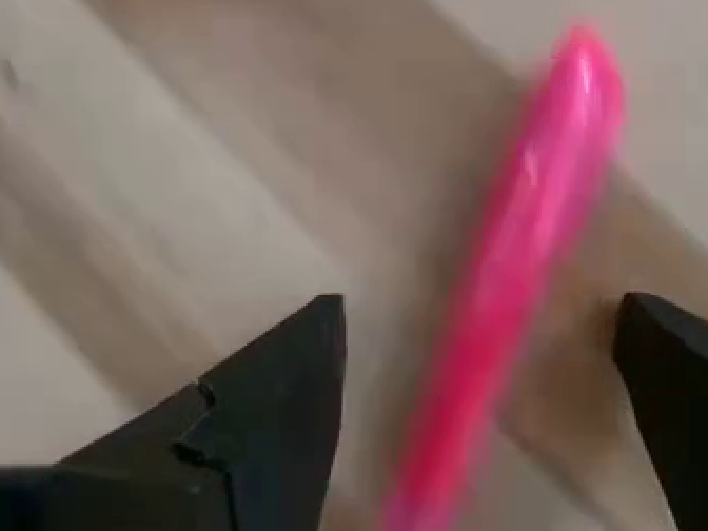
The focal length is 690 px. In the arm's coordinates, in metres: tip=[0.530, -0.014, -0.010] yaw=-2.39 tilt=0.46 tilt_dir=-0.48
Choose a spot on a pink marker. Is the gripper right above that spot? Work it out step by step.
Pink marker: at (510, 287)
Spot straight below the gripper: (491, 320)
Gap right in the picture ≈ 0.003 m
Gap up in the picture ≈ 0.006 m
Picture right, in the arm's axes = (cos(yaw), sin(yaw)) = (cos(-2.39), sin(-2.39)) = (-0.731, -0.683)
Picture up, in the arm's axes = (-sin(yaw), cos(yaw)) = (0.683, -0.731)
Move = gap right × picture right + gap up × picture up = 0.003 × (-0.731, -0.683) + 0.006 × (0.683, -0.731) = (0.002, -0.006) m
Goal = tip + move = (0.530, -0.014) + (0.002, -0.006) = (0.532, -0.020) m
Length of the move = √(0.002² + (-0.006)²) = 0.006 m
Lined up (within 0.02 m)? 0.006 < 0.02, so yes
